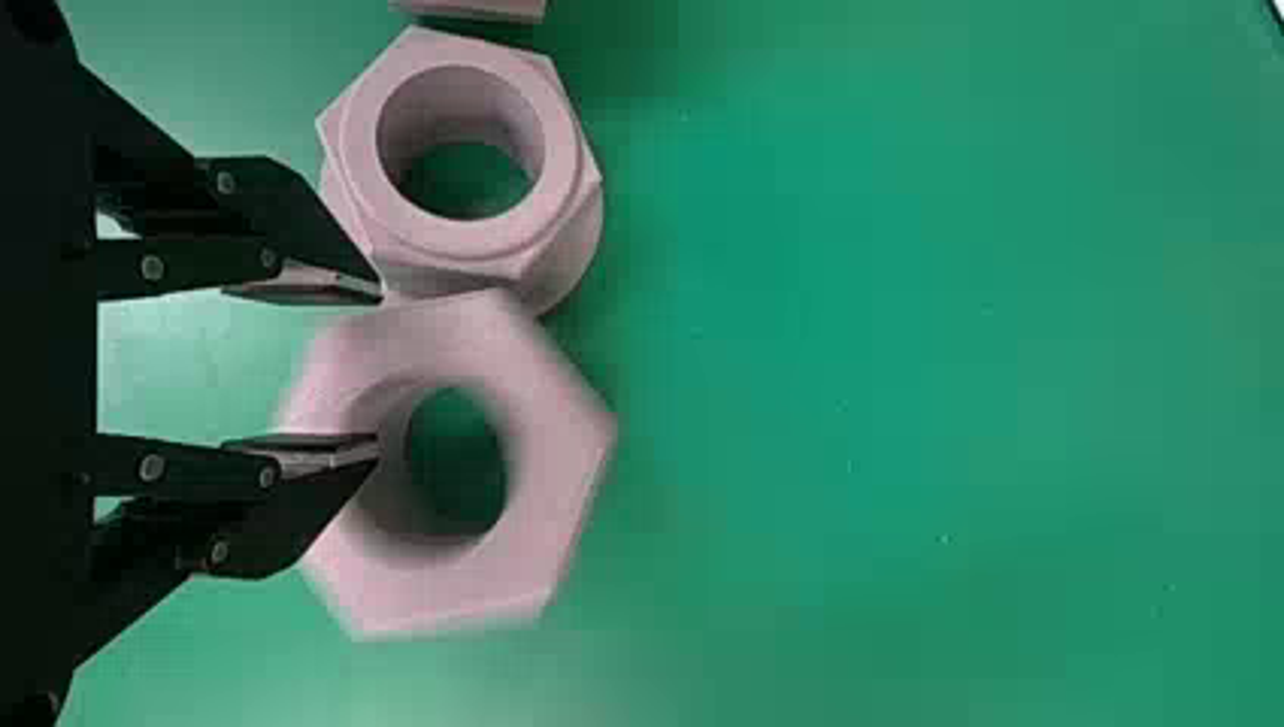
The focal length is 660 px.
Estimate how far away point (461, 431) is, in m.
0.266
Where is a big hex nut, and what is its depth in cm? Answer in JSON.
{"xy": [452, 89], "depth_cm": 21.2}
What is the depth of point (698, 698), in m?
0.264
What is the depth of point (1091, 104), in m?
0.321
